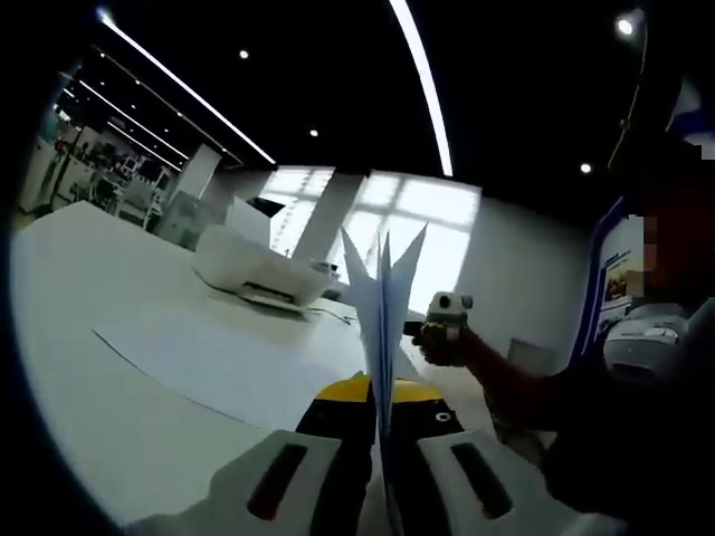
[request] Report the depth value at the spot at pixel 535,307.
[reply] 2.19 meters
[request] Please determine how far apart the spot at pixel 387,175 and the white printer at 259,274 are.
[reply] 3.20 meters
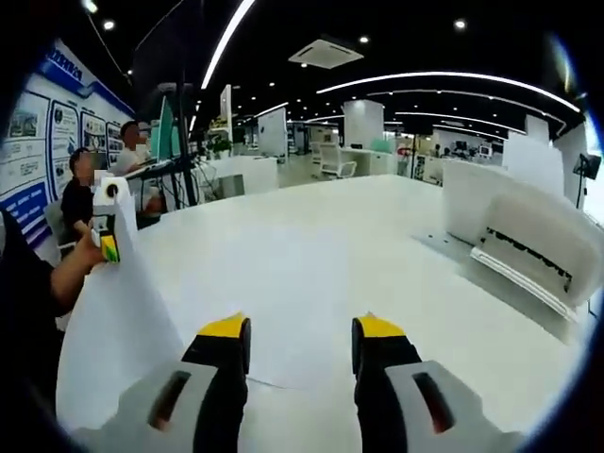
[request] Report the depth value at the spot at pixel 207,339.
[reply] 0.08 meters
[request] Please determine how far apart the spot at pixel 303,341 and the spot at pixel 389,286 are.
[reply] 0.12 meters
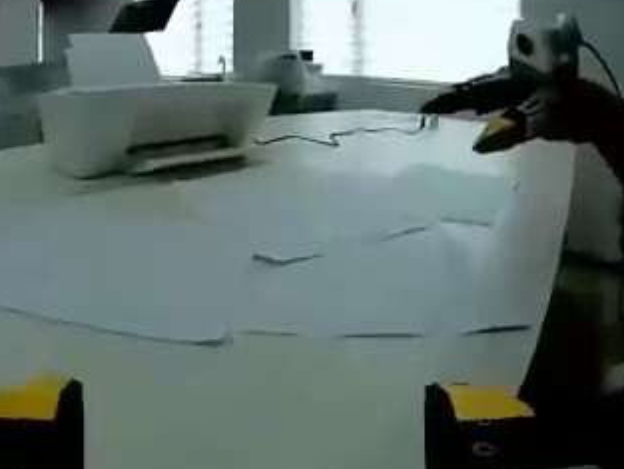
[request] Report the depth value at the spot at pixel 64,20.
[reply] 4.94 meters
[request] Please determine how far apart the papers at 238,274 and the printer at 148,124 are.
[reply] 0.44 meters
